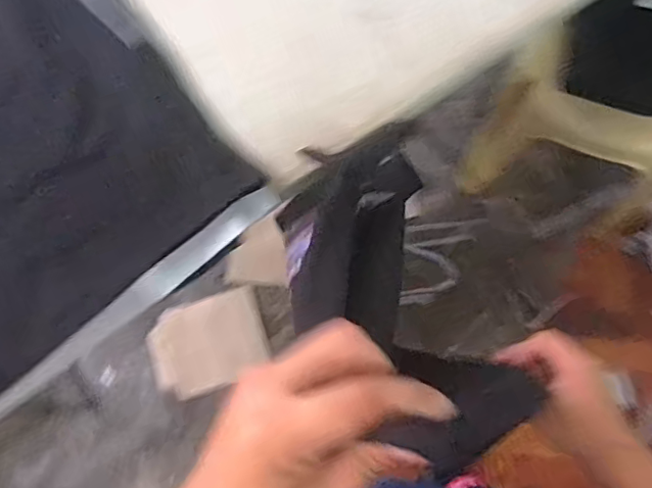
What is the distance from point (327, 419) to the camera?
0.240 meters

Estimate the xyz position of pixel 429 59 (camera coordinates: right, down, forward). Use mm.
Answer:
(152, -270, 842)

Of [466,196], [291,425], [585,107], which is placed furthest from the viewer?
[466,196]

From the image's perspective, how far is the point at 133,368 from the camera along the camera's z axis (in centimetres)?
147.4

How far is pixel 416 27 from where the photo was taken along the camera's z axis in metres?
0.845

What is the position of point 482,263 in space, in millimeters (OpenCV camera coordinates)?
(411, 52, 1504)

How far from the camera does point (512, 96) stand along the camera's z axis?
1293 millimetres

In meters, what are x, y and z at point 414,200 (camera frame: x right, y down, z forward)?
(0.244, -0.120, 1.587)

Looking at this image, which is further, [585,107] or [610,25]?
[610,25]

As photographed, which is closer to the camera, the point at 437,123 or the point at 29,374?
the point at 29,374

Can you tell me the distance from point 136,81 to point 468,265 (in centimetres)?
99.6

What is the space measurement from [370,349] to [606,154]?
3.828 ft

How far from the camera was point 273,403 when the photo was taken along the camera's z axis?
0.249 m

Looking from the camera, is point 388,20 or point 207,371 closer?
point 388,20

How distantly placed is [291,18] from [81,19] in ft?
0.983

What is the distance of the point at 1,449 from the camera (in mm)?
1412

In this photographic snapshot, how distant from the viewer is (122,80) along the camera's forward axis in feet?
2.658

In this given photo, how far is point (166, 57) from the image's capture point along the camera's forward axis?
82.7 centimetres

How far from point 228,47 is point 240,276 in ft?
2.687

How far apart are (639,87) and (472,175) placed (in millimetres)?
482

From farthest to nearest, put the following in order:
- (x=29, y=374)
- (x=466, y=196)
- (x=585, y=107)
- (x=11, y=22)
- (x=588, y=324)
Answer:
1. (x=466, y=196)
2. (x=588, y=324)
3. (x=585, y=107)
4. (x=11, y=22)
5. (x=29, y=374)

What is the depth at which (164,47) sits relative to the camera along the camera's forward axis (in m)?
0.826
